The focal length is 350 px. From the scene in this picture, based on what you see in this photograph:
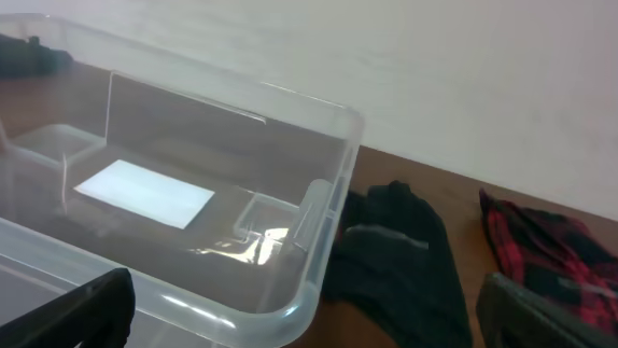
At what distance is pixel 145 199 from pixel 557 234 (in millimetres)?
479

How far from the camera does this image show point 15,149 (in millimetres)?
373

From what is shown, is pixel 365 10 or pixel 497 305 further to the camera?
pixel 365 10

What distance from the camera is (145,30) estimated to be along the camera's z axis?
1.930 feet

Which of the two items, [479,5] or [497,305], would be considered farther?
[479,5]

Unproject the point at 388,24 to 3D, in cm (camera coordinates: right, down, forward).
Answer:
(12.0, -22.6, 52.6)

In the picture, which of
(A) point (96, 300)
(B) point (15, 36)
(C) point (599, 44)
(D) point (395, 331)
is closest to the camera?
(A) point (96, 300)

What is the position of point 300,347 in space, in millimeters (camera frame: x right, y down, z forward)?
(-6, 132, 266)

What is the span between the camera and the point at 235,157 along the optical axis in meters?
0.41

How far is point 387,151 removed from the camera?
2.031 ft

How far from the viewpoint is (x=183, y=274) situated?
0.960 ft

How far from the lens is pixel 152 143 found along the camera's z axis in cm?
41.6

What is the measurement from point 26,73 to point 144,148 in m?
0.14

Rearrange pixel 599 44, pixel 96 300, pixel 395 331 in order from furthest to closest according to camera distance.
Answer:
pixel 599 44 > pixel 395 331 > pixel 96 300

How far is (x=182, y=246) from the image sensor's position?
317 millimetres

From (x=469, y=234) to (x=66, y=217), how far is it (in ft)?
1.50

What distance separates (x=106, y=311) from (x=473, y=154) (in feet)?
2.01

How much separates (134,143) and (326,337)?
1.036 ft

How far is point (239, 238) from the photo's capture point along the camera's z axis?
0.34 meters

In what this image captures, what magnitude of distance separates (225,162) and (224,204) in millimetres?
58

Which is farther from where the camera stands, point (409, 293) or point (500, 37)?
point (500, 37)

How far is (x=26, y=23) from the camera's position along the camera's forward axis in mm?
354

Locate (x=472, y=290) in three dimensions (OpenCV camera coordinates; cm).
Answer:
(17.0, 12.1, 36.6)
